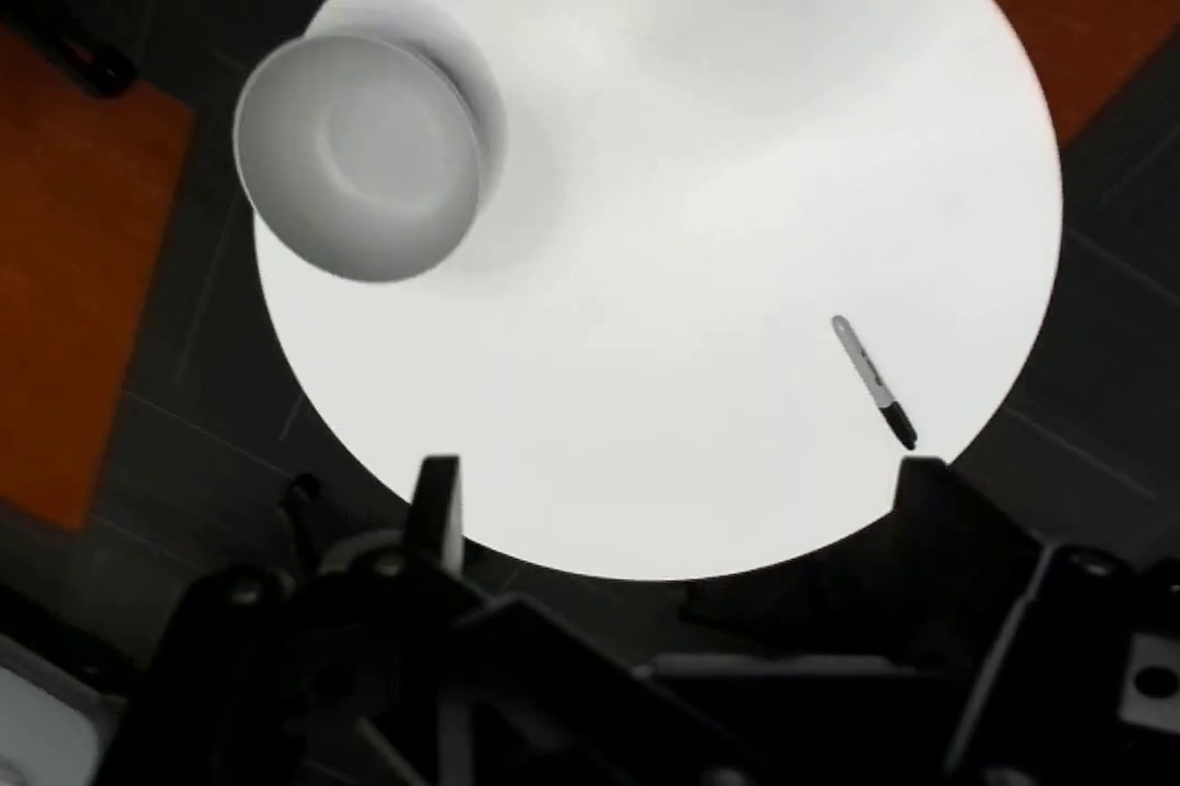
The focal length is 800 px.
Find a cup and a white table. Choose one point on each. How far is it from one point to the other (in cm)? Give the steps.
Cup: pixel (290, 164), depth ≈ 57.7 cm
White table: pixel (650, 382), depth ≈ 66.6 cm
Difference in the image plane ≈ 31.5 cm
Depth difference = 66.6 - 57.7 = 8.9 cm
Total distance = √(difference in the image plane² + depth difference²) = √(31.5² + 8.9²) = 32.7 cm
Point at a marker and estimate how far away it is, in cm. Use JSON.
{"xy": [875, 379], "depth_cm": 62.6}
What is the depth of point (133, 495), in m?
1.880
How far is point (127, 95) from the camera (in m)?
1.303
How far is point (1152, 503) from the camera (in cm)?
144.0
